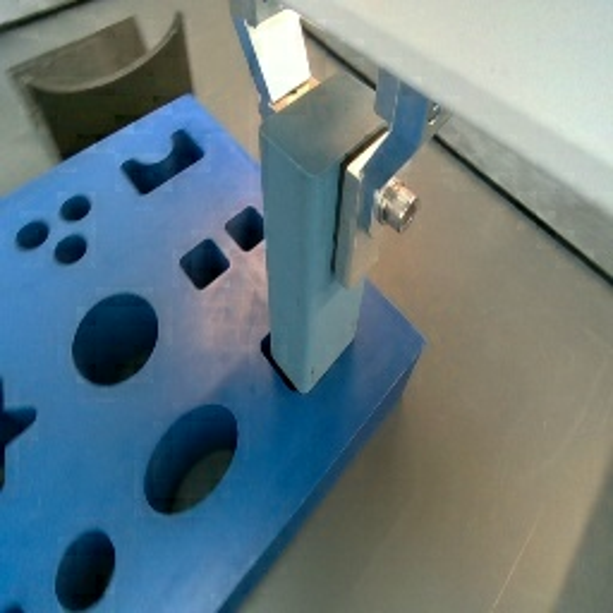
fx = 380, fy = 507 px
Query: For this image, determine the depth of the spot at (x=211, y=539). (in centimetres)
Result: 15
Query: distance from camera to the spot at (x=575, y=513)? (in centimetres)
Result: 22
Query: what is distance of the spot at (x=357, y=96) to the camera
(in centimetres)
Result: 12
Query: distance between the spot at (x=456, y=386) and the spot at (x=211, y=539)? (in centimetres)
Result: 17
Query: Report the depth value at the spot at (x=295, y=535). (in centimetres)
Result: 20
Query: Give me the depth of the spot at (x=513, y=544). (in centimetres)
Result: 21
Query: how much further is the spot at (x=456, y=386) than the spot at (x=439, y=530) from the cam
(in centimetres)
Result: 4
